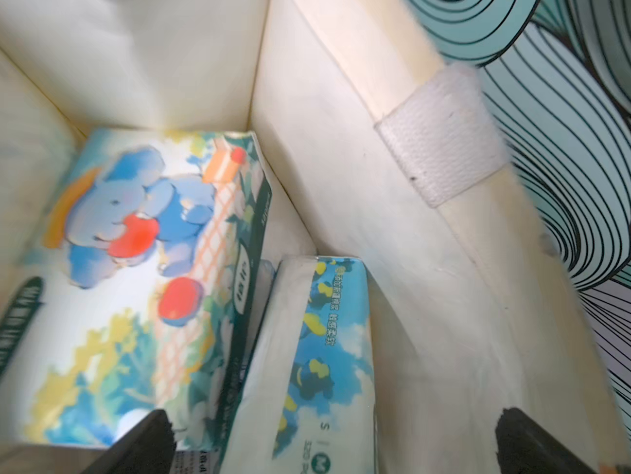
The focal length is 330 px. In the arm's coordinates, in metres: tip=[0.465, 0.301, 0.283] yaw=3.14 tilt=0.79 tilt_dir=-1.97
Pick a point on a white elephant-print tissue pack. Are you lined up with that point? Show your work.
White elephant-print tissue pack: pixel (323, 382)
Going straight down, the gripper lands at: (301, 406)
Error right in the image ≈ 0.010 m
Error up in the image ≈ 0.007 m
Image right, in the arm's axes = (cos(yaw), sin(yaw)) = (cos(3.14), sin(3.14)) = (-1.000, 0.002)
Image up, in the arm's axes = (-sin(yaw), cos(yaw)) = (-0.002, -1.000)
Move = error right × image right + error up × image up = 0.010 × (-1.000, 0.002) + 0.007 × (-0.002, -1.000) = (-0.010, -0.007) m
New position = tip + move = (0.465, 0.301) + (-0.010, -0.007) = (0.455, 0.294) m
Length of the move = √((-0.010)² + (-0.007)²) = 0.012 m
Lined up (within 0.02 m)? 0.012 < 0.02, so yes
